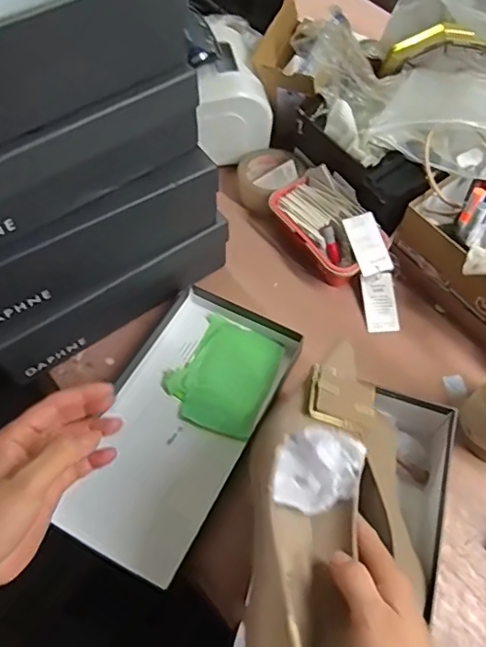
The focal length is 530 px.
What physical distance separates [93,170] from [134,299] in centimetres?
18.5

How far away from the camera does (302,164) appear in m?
0.76

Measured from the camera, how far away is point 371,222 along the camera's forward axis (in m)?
0.68

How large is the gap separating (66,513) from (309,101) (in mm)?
605

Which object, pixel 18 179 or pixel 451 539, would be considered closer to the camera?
pixel 18 179

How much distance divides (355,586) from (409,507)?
210 mm

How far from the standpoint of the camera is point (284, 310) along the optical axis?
2.234 feet

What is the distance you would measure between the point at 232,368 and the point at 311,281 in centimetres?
16.9

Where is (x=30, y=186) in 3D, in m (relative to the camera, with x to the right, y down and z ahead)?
(-0.187, -0.122, 0.477)

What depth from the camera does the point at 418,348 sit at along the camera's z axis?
695mm

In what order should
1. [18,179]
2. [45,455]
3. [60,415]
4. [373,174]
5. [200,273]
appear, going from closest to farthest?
[45,455], [60,415], [18,179], [373,174], [200,273]

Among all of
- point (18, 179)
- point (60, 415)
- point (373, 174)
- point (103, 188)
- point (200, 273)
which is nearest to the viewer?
point (60, 415)

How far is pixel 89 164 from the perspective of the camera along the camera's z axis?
50.2 centimetres

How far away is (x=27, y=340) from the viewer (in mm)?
582

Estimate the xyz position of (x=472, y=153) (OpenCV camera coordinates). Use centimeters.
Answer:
(29.7, -22.0, 65.7)

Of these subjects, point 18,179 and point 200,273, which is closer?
point 18,179

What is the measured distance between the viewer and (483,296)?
626 mm

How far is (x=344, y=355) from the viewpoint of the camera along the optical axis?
17.86 inches

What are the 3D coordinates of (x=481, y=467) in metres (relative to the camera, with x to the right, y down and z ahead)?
(0.275, 0.165, 0.604)

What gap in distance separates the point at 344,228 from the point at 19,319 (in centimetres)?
39.1

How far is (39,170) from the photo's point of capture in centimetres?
47.1

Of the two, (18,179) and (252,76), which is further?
(252,76)

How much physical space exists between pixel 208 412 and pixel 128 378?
0.332ft
